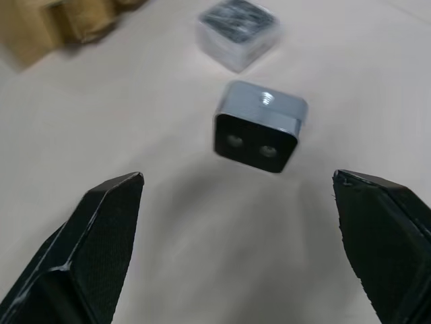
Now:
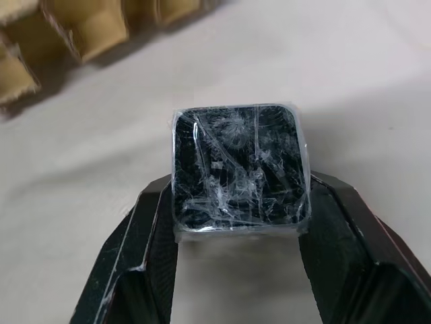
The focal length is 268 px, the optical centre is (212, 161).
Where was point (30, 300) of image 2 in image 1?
[163, 112]
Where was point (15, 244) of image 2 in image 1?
[138, 97]
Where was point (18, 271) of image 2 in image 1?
[148, 105]
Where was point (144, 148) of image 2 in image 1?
[182, 39]
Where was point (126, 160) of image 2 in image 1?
[176, 46]
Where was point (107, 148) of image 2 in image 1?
[161, 45]
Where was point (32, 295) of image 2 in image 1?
[163, 110]
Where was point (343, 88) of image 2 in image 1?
out of view
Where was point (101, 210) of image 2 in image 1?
[176, 68]
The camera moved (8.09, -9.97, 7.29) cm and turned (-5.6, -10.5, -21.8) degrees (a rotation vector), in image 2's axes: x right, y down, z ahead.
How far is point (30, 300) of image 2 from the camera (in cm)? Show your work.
Same point in image 1: (163, 112)
Lens distortion: small
Corrected for the turn = (163, 112) rotated by (5.6, 10.5, 21.8) degrees = (238, 80)
Shift in y = 80 − 300 = -220 px
Pixels from centre = 80 − 161 = -81 px
Depth = (focal length × move down − pixels from centre × move ahead) / shift = (268 × (-9.97) − (-81) × 7.29) / (-220) = (-2671.96 − (-590.49)) / (-220) = -2081.47 / (-220) = 9.5 cm
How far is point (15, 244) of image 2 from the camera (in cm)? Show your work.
Same point in image 1: (138, 97)
Lens distortion: small
Corrected for the turn = (138, 97) rotated by (5.6, 10.5, 21.8) degrees = (220, 57)
Shift in x = 220 − 15 = 205 px
Pixels from centre = 220 − 212 = 8 px
Depth = (focal length × move right − pixels from centre × move ahead) / shift = (268 × 8.09 − 8 × 7.29) / 205 = (2168.12 − 58.32) / 205 = 2109.8 / 205 = 10.3 cm
